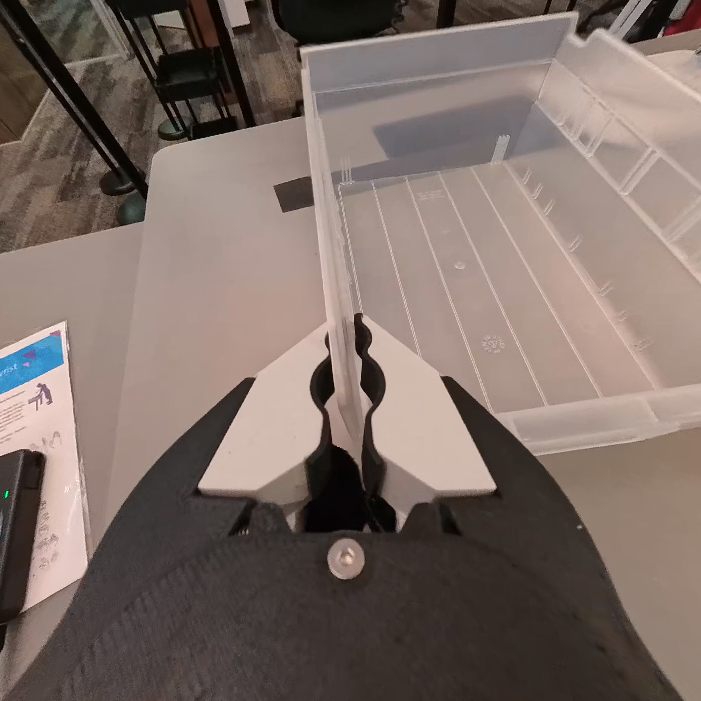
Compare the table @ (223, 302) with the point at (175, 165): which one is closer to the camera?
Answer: the table @ (223, 302)
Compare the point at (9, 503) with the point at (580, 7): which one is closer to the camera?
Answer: the point at (9, 503)
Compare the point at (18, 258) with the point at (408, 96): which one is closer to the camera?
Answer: the point at (408, 96)
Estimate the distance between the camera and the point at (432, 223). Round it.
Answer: 0.28 m
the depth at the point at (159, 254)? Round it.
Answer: 0.29 m
